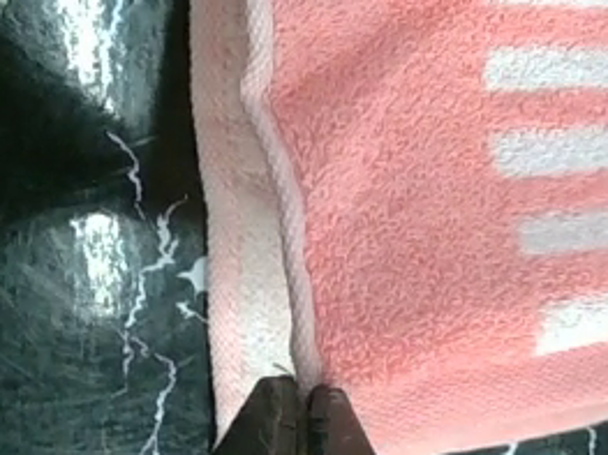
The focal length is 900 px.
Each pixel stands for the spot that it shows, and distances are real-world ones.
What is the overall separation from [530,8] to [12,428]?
0.138 m

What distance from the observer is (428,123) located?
176mm

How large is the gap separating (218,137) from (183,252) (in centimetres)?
2.9

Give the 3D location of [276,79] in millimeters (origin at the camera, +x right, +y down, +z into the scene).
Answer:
(-5, -26, 161)

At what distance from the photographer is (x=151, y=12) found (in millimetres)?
169

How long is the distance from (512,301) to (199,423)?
0.255 ft

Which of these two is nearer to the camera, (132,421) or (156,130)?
(156,130)

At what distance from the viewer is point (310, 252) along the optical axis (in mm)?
162

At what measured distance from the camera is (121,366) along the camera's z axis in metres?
0.194

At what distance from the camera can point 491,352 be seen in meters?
0.181

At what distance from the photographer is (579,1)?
0.614 ft

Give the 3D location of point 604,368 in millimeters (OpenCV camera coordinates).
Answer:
(68, 32, 200)

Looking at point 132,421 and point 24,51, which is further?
point 132,421

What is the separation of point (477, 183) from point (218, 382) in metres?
0.072

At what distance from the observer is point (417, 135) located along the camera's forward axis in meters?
0.175

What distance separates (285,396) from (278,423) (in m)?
0.014

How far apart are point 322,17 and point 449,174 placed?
0.131ft

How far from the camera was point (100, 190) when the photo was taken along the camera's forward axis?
17.7 centimetres

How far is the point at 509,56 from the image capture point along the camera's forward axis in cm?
18.3

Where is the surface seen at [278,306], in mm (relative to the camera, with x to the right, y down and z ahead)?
(-5, 17, 193)
